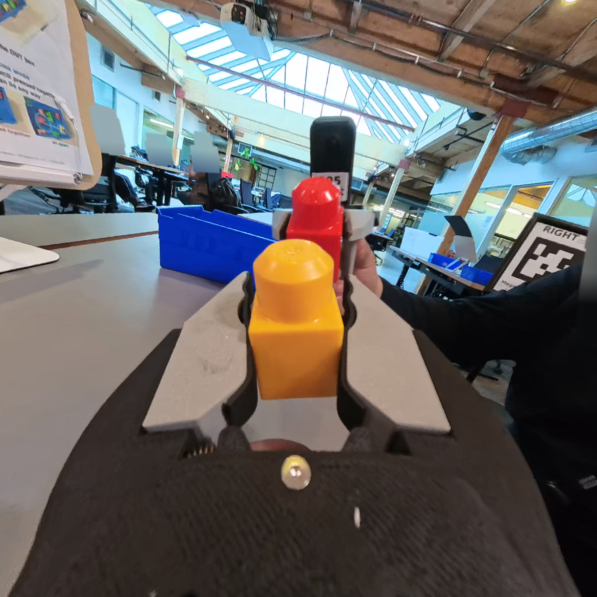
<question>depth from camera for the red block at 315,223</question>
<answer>About 135 millimeters</answer>
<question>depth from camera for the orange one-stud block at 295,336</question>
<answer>About 82 millimeters</answer>
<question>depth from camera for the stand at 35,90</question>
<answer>About 282 millimeters</answer>
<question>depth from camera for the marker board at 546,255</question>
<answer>About 852 millimeters</answer>
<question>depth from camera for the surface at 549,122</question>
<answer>About 3316 millimeters</answer>
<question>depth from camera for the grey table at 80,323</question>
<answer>About 255 millimeters</answer>
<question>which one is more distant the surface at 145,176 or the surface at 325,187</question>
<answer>The surface at 145,176</answer>
